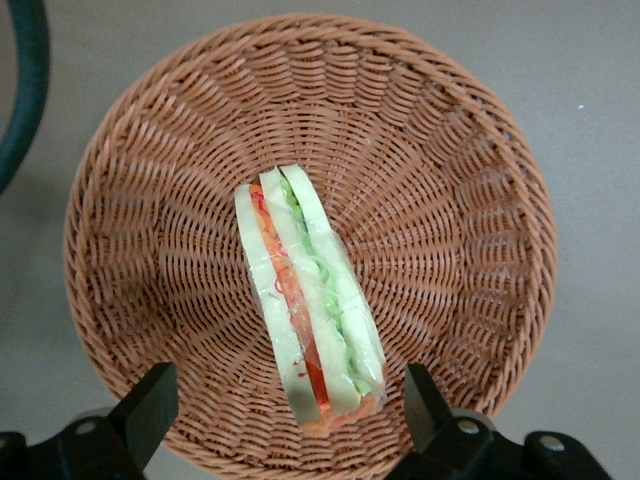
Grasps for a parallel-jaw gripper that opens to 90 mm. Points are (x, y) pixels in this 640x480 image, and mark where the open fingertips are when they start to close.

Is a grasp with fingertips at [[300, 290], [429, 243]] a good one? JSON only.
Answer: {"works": false, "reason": "finger_hits_object"}

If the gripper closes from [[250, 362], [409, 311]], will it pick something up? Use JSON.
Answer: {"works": true}

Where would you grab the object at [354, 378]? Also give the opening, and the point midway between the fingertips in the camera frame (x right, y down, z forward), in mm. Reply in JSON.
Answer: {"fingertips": [[254, 354], [394, 297]], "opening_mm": 78, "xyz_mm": [0, 41, 197]}

